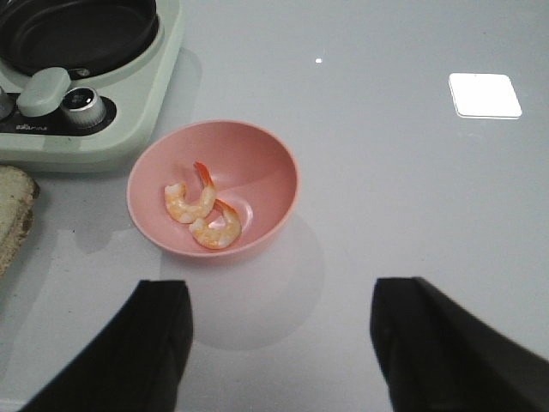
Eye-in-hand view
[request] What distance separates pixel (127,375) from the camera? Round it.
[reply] 7 cm
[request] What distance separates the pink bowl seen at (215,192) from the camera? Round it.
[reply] 37 cm
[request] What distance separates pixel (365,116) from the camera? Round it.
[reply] 45 cm
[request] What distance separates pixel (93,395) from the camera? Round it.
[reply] 7 cm
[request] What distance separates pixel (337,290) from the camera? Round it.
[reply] 34 cm
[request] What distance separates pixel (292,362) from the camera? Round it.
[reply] 31 cm
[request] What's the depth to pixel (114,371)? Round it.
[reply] 7 cm
